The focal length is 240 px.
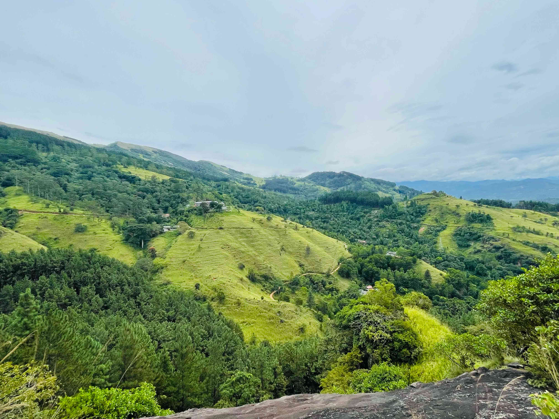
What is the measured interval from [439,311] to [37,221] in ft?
408

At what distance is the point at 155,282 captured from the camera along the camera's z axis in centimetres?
6206

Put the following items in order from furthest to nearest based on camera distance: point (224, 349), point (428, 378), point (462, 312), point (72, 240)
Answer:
point (72, 240)
point (462, 312)
point (224, 349)
point (428, 378)

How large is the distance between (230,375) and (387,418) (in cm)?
2646

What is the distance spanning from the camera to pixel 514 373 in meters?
7.19

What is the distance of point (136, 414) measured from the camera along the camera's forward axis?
45.0 feet

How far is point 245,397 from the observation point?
70.9ft

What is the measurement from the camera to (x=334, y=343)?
88.2ft

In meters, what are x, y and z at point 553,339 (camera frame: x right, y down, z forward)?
(7.05, 3.36, 6.15)

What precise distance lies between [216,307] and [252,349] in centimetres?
2169

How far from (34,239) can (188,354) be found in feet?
266

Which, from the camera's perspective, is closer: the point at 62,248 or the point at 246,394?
the point at 246,394

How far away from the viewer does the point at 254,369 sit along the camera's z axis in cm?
2669

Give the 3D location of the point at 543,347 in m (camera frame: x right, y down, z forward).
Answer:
(6.51, 3.39, 5.89)

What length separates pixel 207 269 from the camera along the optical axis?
2724 inches

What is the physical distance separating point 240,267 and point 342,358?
183 feet

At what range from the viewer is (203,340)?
34.8 metres

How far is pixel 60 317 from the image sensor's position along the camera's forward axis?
1798 cm

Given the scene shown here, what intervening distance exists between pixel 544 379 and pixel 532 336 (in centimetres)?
227

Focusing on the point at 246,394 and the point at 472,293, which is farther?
the point at 472,293

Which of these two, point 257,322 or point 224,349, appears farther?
point 257,322

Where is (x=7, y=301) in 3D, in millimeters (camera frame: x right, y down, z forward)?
(-39784, 13539, 34969)

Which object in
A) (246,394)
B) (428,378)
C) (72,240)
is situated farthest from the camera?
(72,240)
